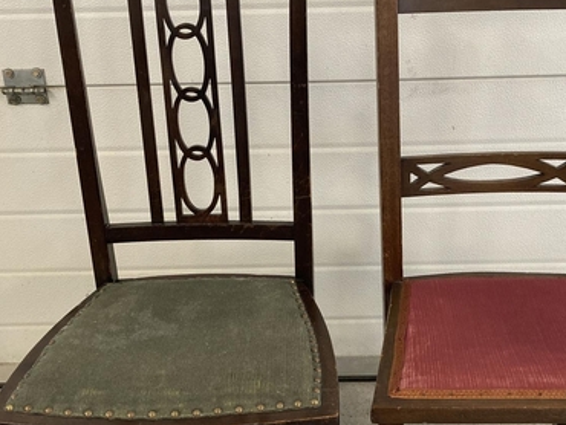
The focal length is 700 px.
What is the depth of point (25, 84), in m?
1.76
